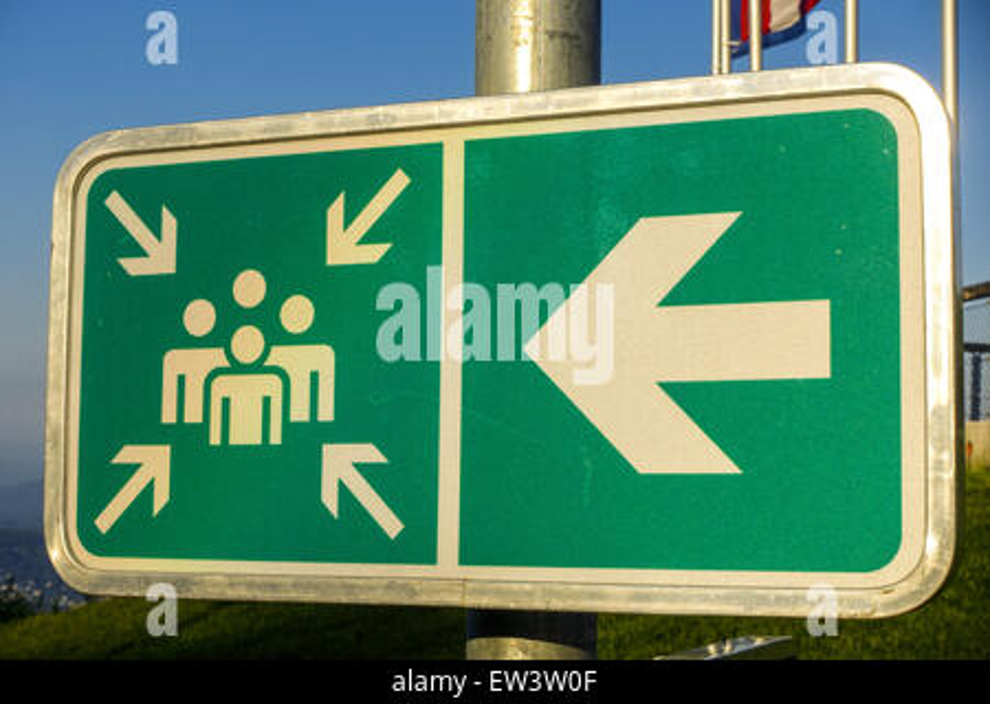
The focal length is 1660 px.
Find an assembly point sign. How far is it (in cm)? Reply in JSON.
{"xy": [515, 350], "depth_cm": 99.5}
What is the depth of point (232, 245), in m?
1.07
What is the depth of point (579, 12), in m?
1.06
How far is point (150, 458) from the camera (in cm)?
106.7
